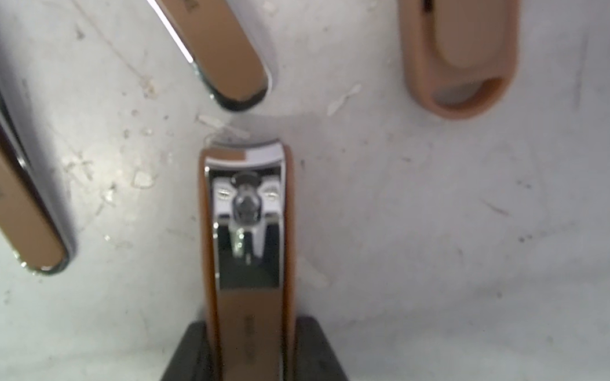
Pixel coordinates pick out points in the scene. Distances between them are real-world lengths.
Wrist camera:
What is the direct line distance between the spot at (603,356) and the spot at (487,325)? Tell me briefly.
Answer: Close to 3.0 cm.
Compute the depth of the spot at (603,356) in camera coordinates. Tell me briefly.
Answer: Estimated at 11.5 cm.
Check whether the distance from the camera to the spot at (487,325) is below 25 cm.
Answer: yes
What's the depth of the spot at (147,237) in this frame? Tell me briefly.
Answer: Maybe 8.8 cm.
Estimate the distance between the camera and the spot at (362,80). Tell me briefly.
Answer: It's roughly 7.9 cm from the lens.
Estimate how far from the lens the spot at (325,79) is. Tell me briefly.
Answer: 7.8 cm or so.
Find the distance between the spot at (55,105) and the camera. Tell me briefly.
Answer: The camera is 7.3 cm from the spot at (55,105).
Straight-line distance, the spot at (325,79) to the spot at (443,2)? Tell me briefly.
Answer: 2.4 cm or so.
